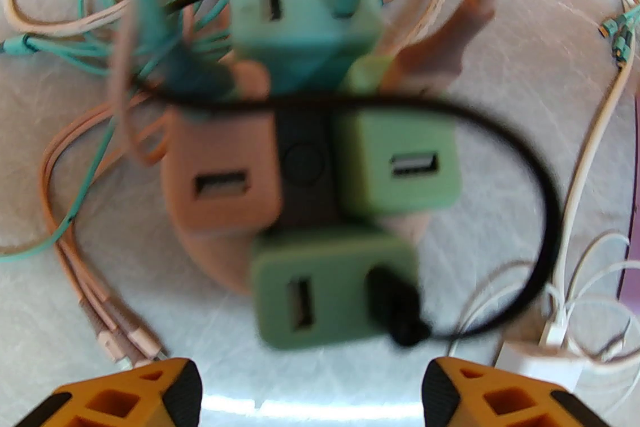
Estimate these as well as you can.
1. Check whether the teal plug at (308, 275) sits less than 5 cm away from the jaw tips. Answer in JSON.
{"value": true}
